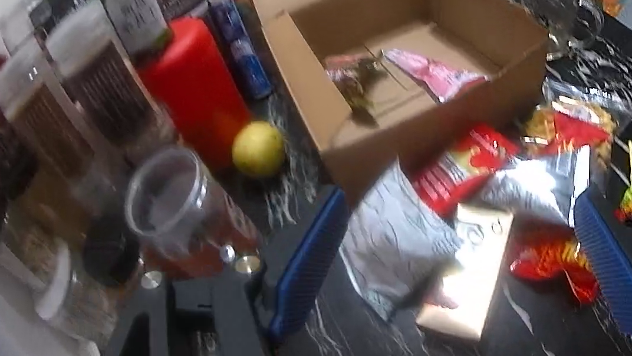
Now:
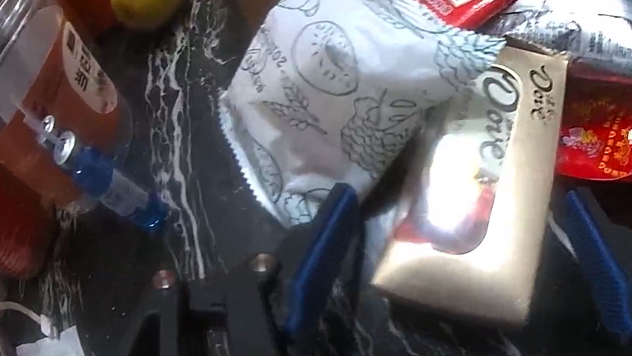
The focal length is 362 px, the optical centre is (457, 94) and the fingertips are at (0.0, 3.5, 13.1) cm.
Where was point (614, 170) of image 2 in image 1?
[543, 272]
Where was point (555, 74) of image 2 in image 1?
[505, 224]
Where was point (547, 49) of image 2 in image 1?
[505, 207]
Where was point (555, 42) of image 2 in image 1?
[508, 205]
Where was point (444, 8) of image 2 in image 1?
[449, 186]
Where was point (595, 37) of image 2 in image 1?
[532, 198]
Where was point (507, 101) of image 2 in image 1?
[478, 241]
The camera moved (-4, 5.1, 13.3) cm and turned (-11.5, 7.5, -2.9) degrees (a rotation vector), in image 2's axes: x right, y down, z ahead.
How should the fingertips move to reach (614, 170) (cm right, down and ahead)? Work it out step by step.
In image 1: (543, 272)
Lens distortion: large, but it mostly cancels out here
Without the rotation = (543, 272) rotated by (11.5, -7.5, 2.9) degrees = (483, 189)
Disparity in x = 483 − 614 = -131 px
Pixels from centre = 483 − 457 = 26 px
Depth = (focal length × move right − pixels from centre × move ahead) ÷ disparity = (362 × (-4) − 26 × 13.3) ÷ (-131) = (-1448 − 345.8) ÷ (-131) = -1793.8 ÷ (-131) = 13.7 cm
Right of the camera ≈ 6.4 cm
Down from the camera ≈ 3.1 cm
Offset = (right, down, depth) − fingertips = (6.4, 3.1, 13.7) − (0.0, 3.5, 13.1) = (6.4, -0.4, 0.6) cm
Would the fingertips close on that exact spot? no
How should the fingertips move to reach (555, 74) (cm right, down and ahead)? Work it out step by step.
In image 1: (505, 224)
Lens distortion: small
Without the rotation = (505, 224) rotated by (11.5, -7.5, 2.9) degrees = (452, 147)
Disparity in x = 452 − 555 = -103 px
Pixels from centre = 452 − 457 = -5 px
Depth = (focal length × move right − pixels from centre × move ahead) ÷ disparity = (362 × (-4) − (-5) × 13.3) ÷ (-103) = (-1448 − (-66.5)) ÷ (-103) = -1381.5 ÷ (-103) = 13.4 cm
Right of the camera = (x − centre x) × depth ÷ focal length = (555 − 457) × 13.4 ÷ 362 = 3.6 cm
Down from the camera = (y − centre y) × depth ÷ focal length = (74 − 94) × 13.4 ÷ 362 = -0.7 cm
Offset = (right, down, depth) − fingertips = (3.6, -0.7, 13.4) − (0.0, 3.5, 13.1) = (3.6, -4.2, 0.3) cm
Would the fingertips close on that exact spot? no
